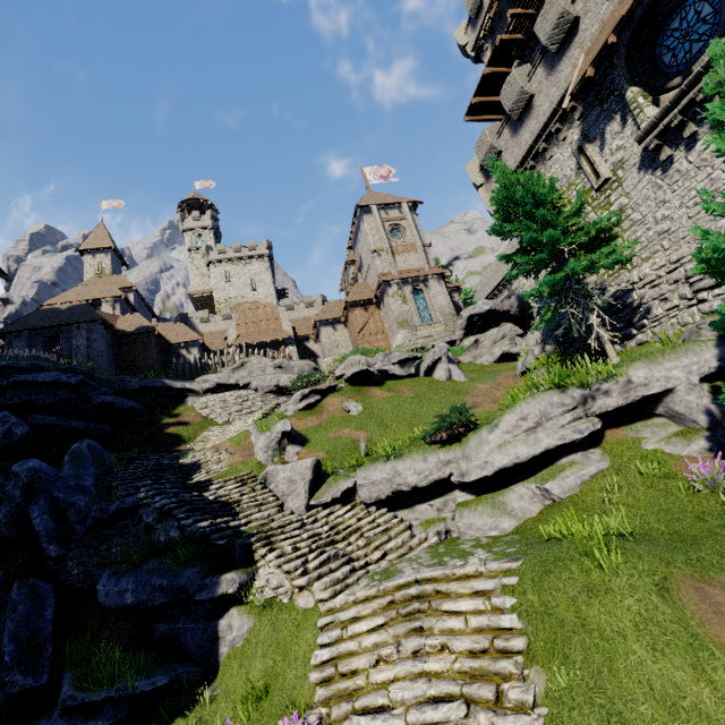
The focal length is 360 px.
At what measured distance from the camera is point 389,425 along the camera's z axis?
57.5ft

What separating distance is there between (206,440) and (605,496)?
1994cm

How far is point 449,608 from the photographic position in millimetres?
6398

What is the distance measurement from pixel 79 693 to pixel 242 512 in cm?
525

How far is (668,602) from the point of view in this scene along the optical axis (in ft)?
15.1

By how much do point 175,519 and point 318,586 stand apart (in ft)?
17.7

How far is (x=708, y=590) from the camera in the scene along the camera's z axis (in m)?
4.66

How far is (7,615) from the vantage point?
1018 cm

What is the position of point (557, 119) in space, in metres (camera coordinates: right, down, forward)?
(8.96, -11.14, 16.62)

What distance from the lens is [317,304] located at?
5559 cm

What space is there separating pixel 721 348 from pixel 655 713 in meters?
7.99

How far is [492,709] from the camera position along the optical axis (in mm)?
4801

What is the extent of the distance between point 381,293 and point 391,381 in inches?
605

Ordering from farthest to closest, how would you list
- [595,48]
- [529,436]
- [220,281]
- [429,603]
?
[220,281]
[595,48]
[529,436]
[429,603]

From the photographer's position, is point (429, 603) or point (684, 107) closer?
point (429, 603)

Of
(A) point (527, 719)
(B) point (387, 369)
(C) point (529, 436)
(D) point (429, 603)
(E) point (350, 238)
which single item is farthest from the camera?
(E) point (350, 238)

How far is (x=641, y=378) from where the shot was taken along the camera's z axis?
8.83m

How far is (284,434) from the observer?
15.9 m

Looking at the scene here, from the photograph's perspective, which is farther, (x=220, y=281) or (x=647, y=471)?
(x=220, y=281)

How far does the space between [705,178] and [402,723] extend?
1705cm

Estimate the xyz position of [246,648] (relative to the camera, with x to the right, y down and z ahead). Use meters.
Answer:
(-2.60, 6.41, 8.12)

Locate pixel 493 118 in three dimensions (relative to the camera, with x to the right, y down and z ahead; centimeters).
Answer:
(1050, -1959, 2909)
